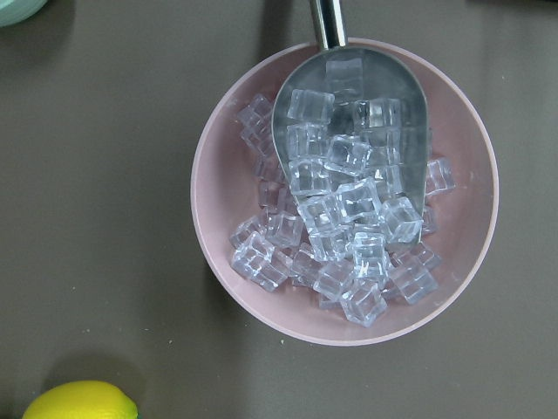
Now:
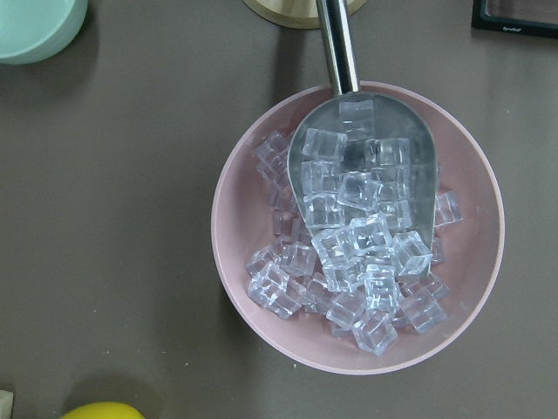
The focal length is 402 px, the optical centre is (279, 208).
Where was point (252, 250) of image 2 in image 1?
[236, 222]
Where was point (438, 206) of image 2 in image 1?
[429, 173]
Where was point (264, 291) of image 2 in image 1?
[249, 263]
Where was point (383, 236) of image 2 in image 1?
[372, 202]
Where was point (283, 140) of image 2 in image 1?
[268, 104]
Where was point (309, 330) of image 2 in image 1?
[296, 303]
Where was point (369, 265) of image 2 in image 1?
[357, 233]
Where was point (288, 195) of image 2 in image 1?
[274, 164]
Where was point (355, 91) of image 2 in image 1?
[342, 45]
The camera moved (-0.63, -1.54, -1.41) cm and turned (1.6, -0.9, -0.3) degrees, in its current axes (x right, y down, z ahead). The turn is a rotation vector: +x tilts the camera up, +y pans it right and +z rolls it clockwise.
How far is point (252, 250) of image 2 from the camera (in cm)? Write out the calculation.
Same point in image 1: (236, 222)
Lens distortion: small
Corrected for the turn = (236, 222) rotated by (-1.6, 0.9, 0.3) degrees = (242, 233)
Shift in y = 233 - 250 = -17 px
Pixels from centre = 233 - 208 = 25 px
Depth = (focal length × move down - pixels from centre × move ahead) / shift = (402 × (-1.54) - 25 × (-1.41)) / (-17) = (-619.08 - (-35.25)) / (-17) = -583.83 / (-17) = 34.3 cm
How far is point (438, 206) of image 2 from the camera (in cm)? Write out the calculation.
Same point in image 1: (429, 173)
Lens distortion: small
Corrected for the turn = (429, 173) rotated by (-1.6, 0.9, 0.3) degrees = (436, 185)
Shift in y = 185 - 206 = -21 px
Pixels from centre = 185 - 208 = -23 px
Depth = (focal length × move down - pixels from centre × move ahead) / shift = (402 × (-1.54) - (-23) × (-1.41)) / (-21) = (-619.08 - 32.43) / (-21) = -651.51 / (-21) = 31.0 cm
